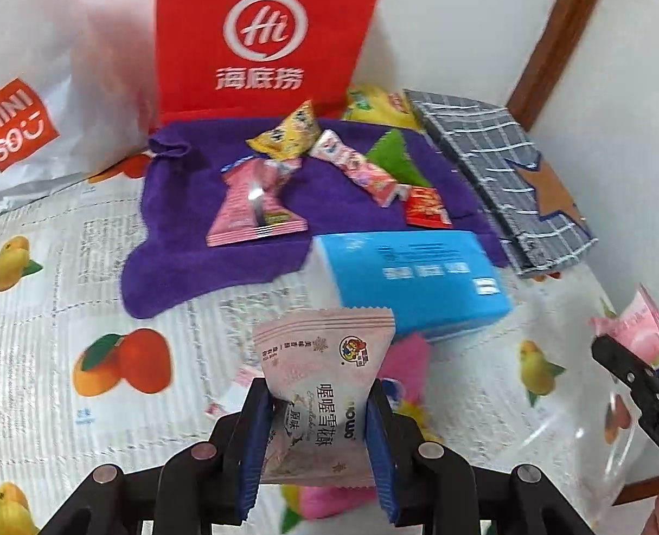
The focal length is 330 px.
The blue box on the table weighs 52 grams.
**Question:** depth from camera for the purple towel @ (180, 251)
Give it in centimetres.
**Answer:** 23.0 centimeters

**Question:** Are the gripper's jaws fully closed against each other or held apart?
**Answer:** The jaws are held apart, with a snack packet between them.

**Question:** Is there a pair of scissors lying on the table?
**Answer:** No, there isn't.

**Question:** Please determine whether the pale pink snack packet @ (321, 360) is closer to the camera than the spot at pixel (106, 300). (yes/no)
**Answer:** yes

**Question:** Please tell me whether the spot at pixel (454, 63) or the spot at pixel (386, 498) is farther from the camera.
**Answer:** the spot at pixel (454, 63)

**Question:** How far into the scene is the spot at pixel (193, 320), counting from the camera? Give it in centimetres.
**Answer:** 23.8 centimeters

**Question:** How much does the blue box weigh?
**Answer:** The blue box weighs 52 grams.

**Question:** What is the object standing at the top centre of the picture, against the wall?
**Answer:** A red bag with white lettering

